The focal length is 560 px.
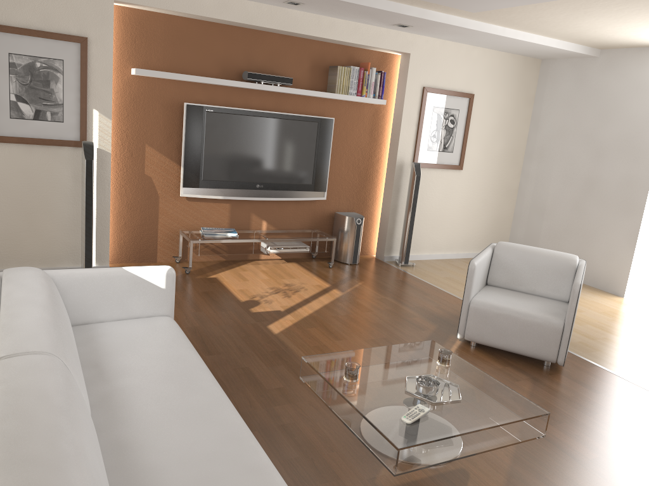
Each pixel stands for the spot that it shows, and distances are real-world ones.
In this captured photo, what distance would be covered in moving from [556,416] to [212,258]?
11.9ft

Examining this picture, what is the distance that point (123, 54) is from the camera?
194 inches

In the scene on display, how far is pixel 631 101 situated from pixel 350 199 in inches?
123

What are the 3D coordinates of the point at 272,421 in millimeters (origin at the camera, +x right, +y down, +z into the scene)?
(-269, 933, 2929)

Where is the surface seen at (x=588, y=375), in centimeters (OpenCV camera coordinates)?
(184, 93, 393)

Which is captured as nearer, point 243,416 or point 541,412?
point 541,412

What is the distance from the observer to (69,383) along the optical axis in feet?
5.93

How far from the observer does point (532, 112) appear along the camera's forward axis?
7.05 m

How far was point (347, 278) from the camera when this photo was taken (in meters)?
5.66

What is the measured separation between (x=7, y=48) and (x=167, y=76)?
1.23 m

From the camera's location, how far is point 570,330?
12.5 feet

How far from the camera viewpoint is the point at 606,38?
18.2ft

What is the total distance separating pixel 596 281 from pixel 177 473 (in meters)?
5.69

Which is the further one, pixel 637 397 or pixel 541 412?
pixel 637 397

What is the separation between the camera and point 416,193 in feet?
20.4

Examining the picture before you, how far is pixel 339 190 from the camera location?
6.30 metres

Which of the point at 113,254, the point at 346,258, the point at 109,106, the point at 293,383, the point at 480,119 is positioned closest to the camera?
the point at 293,383

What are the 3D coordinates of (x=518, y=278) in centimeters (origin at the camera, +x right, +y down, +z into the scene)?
(155, 28, 447)

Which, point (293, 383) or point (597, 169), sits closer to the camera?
point (293, 383)

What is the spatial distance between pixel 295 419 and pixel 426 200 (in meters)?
4.13

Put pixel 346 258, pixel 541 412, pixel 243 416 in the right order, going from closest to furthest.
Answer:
1. pixel 541 412
2. pixel 243 416
3. pixel 346 258

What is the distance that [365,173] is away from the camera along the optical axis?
6.41 meters

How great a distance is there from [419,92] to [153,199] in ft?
10.0
